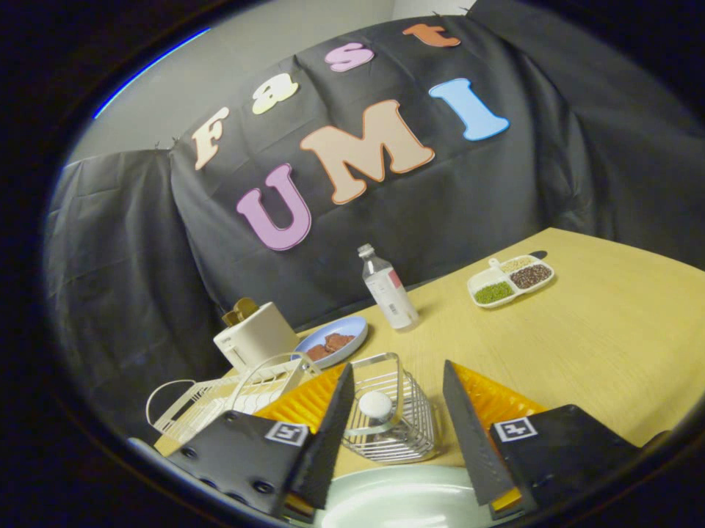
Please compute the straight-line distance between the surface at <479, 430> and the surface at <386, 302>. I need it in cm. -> 37.0 cm
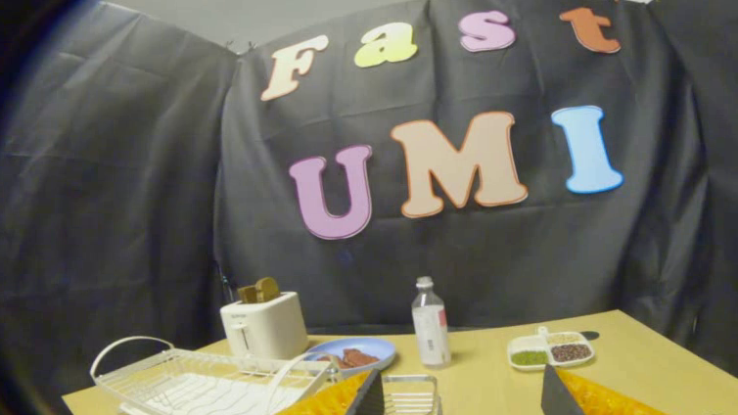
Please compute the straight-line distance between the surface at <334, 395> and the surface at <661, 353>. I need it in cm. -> 55.8 cm
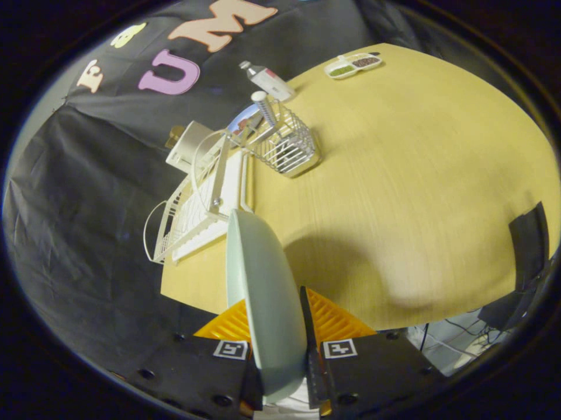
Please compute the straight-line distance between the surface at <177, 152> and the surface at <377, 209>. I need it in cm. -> 61.0 cm
